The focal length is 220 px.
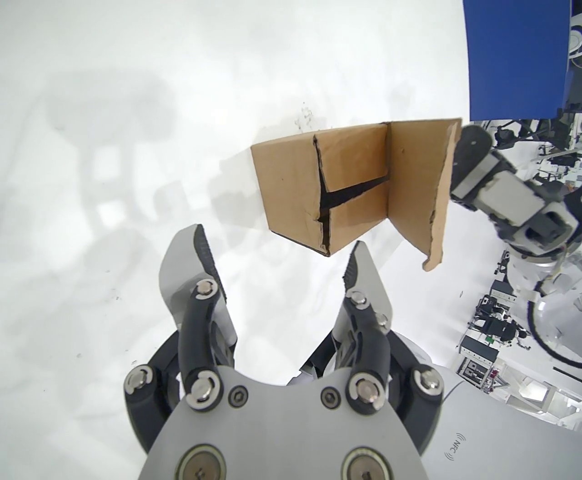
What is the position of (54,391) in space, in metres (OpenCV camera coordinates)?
(-0.179, 0.114, 0.151)

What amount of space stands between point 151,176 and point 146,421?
0.145 m

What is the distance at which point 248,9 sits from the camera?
147 millimetres

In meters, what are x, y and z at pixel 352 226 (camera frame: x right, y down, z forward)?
(0.051, -0.015, 0.160)

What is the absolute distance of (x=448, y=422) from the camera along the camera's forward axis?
0.295 metres

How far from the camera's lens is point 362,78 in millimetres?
233

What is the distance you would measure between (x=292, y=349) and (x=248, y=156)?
0.256 meters

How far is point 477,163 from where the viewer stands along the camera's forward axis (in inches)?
6.38

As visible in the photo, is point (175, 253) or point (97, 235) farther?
point (97, 235)

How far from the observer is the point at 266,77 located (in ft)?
0.565

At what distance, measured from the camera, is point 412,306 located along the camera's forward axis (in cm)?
264.6

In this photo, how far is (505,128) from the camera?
2385 mm

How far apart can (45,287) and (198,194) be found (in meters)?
0.120

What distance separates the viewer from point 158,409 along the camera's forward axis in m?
0.063

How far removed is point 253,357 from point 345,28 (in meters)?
0.368

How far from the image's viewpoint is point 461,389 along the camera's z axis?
1.110ft

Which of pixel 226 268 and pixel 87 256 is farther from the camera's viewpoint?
pixel 226 268

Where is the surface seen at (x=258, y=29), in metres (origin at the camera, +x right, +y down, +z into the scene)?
(-0.019, -0.164, 0.155)

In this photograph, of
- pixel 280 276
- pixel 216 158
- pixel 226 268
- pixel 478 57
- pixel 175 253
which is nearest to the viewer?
pixel 175 253

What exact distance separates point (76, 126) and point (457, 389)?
555 mm

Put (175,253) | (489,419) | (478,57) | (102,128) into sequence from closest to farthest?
(175,253)
(102,128)
(489,419)
(478,57)

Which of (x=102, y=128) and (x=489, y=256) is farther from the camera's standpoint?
(x=489, y=256)

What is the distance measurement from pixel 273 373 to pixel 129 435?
0.169m
